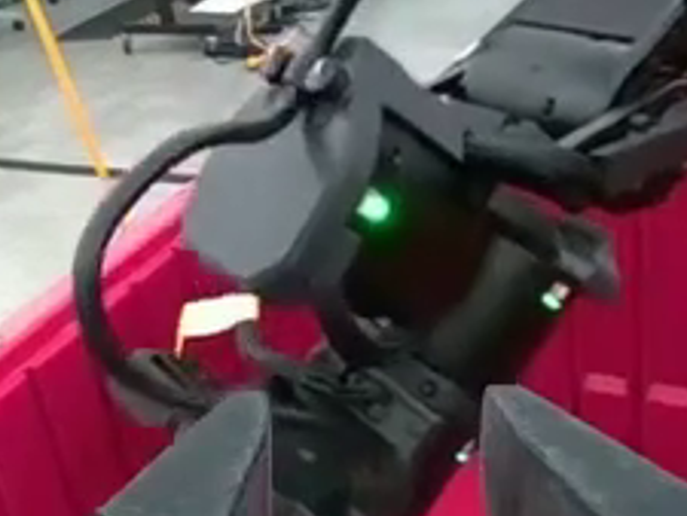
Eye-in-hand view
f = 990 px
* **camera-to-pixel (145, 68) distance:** 412.6cm
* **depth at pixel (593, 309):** 49.6cm
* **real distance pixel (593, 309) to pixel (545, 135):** 21.7cm
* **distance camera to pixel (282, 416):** 28.8cm
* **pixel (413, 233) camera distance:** 29.1cm
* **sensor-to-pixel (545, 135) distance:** 29.7cm
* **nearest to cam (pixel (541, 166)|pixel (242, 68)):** pixel (541, 166)
